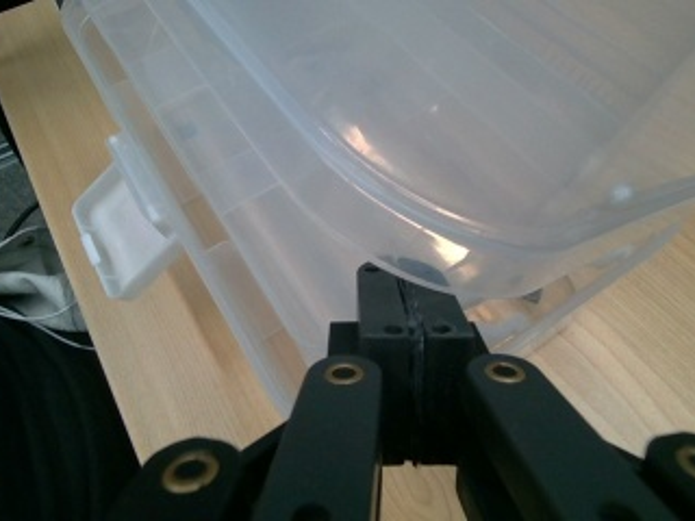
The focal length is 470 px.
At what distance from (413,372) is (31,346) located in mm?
316

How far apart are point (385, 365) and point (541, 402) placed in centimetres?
2.7

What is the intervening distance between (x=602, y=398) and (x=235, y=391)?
20.1cm

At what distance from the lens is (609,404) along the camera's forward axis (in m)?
0.25

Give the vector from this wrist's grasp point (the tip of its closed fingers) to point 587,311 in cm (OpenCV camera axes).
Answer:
(13.1, 2.2, 16.2)

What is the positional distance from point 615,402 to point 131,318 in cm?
28.3

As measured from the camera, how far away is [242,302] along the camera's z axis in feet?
0.60

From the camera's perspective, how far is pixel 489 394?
0.07 m

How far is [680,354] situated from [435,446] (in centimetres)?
24.7

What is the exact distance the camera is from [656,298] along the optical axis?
0.901 feet

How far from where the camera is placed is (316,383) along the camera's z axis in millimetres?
69

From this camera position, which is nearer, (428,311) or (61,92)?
(428,311)

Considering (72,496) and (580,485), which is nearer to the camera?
(580,485)

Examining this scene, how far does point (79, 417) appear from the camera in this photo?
275 mm

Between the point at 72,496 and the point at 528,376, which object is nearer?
the point at 528,376

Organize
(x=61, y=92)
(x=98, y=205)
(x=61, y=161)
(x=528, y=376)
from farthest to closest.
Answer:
1. (x=61, y=92)
2. (x=61, y=161)
3. (x=98, y=205)
4. (x=528, y=376)

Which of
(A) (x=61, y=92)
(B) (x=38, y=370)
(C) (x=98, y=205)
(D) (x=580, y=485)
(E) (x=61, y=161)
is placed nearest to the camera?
(D) (x=580, y=485)

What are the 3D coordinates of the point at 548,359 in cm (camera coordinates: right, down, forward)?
(11.3, 5.6, 26.2)

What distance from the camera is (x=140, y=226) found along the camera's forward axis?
0.23 m

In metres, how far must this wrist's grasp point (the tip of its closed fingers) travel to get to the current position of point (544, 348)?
0.19

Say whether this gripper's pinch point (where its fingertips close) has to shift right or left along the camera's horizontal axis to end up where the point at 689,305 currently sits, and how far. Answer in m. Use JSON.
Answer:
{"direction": "right", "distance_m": 0.190}

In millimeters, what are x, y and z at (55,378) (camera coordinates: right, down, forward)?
(-180, 73, 292)

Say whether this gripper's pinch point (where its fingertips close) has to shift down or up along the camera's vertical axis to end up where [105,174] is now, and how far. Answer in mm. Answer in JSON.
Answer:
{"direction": "up", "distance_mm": 53}

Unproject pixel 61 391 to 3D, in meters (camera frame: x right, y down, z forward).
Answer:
(-0.172, 0.079, 0.285)

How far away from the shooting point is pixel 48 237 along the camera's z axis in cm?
39.2

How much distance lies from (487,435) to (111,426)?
0.910ft

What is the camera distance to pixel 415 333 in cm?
8.4
